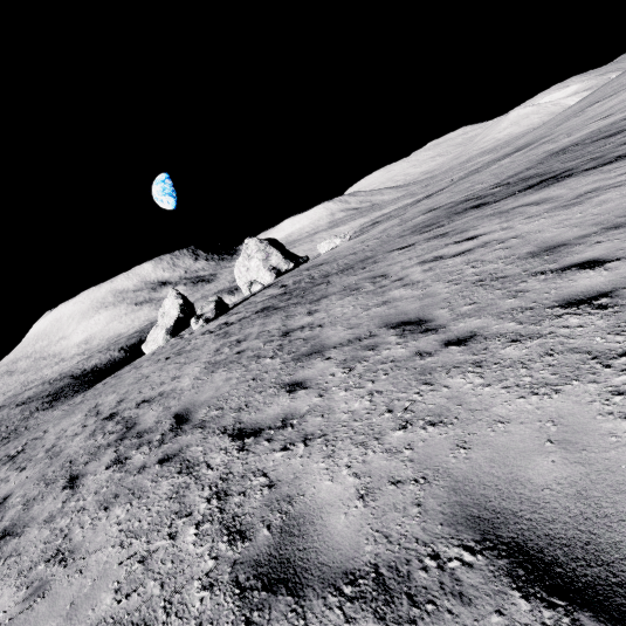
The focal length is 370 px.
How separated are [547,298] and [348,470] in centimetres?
312

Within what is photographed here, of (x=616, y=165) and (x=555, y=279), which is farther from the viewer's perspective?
(x=616, y=165)

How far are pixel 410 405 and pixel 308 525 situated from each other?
1.48 m

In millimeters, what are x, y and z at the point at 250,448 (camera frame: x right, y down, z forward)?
(-714, 1567, 4272)

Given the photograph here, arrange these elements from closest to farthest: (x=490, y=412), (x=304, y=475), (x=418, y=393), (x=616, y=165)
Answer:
(x=490, y=412), (x=304, y=475), (x=418, y=393), (x=616, y=165)

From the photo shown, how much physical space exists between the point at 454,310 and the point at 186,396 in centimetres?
547

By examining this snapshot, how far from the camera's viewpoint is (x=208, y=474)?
4.17 m

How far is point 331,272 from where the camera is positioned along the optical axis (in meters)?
15.2

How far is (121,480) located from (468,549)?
4.74 m

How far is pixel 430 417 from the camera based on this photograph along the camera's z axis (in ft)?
11.0

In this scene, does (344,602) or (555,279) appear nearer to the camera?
(344,602)

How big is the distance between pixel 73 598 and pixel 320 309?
22.9ft

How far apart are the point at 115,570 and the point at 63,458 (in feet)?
18.6

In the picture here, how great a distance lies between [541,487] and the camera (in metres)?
2.27

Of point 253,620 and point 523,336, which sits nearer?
point 253,620

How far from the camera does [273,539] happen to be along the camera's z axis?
2845 mm

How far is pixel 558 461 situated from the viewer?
238 centimetres

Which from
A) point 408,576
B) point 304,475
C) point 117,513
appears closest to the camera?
point 408,576

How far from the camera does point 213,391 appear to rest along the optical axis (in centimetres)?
699

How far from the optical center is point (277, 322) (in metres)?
10.3

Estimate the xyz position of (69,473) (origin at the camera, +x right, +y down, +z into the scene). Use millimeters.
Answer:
(-4321, 2855, 6589)

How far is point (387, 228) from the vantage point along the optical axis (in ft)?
69.8

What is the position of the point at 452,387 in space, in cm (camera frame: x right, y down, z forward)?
(135, 73, 361)
